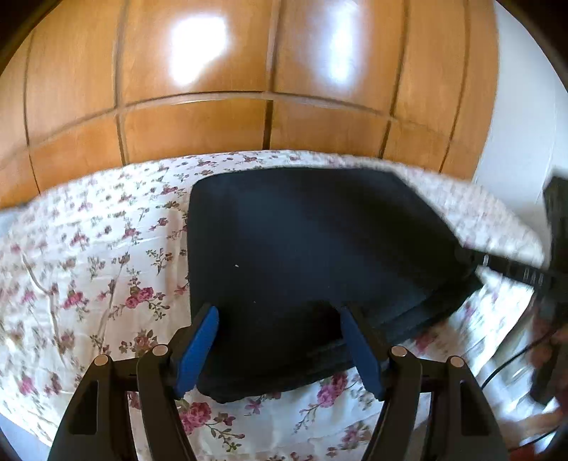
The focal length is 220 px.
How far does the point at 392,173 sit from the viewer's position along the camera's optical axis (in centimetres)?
28.0

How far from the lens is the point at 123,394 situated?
5.4cm

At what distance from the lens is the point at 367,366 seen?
0.073m

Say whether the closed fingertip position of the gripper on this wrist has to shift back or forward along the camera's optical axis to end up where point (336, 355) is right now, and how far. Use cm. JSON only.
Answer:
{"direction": "back", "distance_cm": 2.0}

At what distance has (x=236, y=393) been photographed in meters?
0.101

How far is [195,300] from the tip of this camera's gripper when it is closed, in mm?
55

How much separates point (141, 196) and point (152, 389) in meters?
0.352

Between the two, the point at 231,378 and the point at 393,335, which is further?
the point at 393,335

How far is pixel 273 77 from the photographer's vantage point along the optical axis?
41.4cm

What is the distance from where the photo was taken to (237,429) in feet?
0.329

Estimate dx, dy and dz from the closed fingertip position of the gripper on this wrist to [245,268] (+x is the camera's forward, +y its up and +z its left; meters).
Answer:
(0.011, 0.021, 0.022)

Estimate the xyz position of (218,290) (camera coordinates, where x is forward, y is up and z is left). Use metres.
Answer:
(0.131, -0.026, 0.038)

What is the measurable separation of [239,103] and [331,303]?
516 millimetres

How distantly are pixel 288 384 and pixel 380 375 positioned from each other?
0.064 m

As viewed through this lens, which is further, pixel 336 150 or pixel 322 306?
pixel 336 150

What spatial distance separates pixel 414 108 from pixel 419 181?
28.4cm

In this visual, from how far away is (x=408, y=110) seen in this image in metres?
0.527

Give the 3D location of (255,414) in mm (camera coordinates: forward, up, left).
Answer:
(110, -107, 16)

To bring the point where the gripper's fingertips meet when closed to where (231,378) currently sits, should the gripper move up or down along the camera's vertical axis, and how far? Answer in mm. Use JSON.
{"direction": "down", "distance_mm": 32}

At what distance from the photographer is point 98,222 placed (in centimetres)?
25.2

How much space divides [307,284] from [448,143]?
987mm

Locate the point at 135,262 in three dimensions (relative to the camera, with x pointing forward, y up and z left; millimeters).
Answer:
(205, -17, 160)

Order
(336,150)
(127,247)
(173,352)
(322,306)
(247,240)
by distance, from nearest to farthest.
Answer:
(173,352) → (322,306) → (247,240) → (127,247) → (336,150)

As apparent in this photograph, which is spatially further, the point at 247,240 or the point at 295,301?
the point at 247,240

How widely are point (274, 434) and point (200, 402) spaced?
53mm

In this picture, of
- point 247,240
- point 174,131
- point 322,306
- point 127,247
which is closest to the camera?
point 322,306

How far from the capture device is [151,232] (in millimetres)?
246
